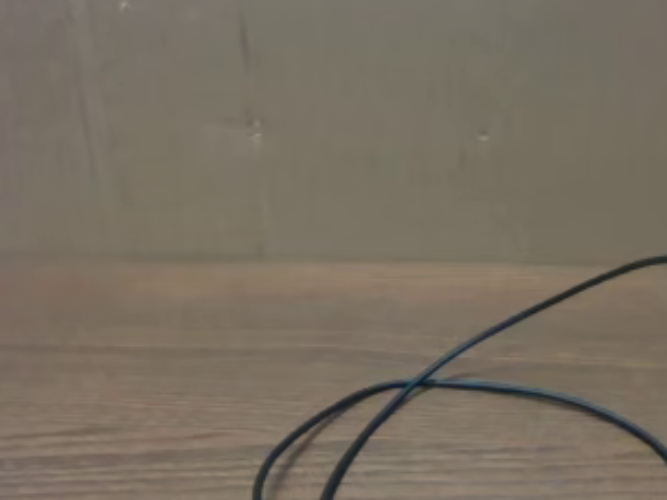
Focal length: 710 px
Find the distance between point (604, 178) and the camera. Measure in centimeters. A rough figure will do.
58 centimeters
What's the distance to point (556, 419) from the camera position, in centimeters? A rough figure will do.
41 centimeters
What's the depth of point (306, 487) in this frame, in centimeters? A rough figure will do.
37 centimeters
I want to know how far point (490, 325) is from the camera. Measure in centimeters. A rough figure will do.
52 centimeters
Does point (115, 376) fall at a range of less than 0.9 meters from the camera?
Yes
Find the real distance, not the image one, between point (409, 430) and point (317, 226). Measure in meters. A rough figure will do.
0.27 meters
